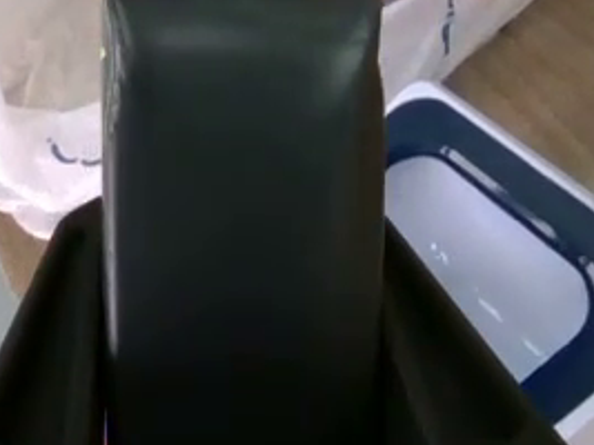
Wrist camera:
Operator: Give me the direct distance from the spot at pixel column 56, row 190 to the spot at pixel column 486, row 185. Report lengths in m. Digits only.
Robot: 0.135
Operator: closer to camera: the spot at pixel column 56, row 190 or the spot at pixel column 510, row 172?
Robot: spot at pixel column 510, row 172
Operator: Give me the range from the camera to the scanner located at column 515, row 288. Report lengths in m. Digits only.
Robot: 0.184
